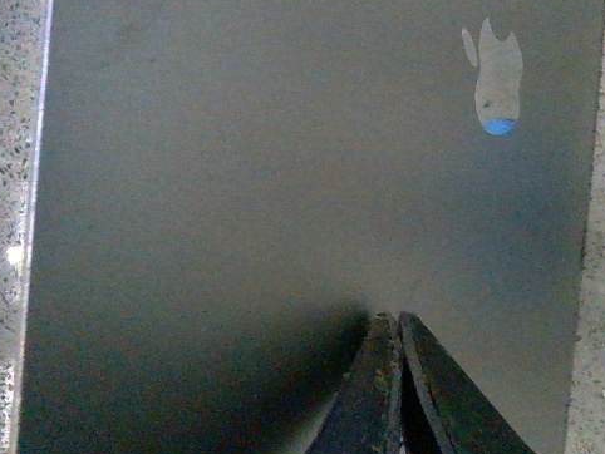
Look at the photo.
depth reading for point (451,54) = 11.6 cm
depth reading for point (94,57) = 6.7 cm
depth reading for point (44,92) = 6.4 cm
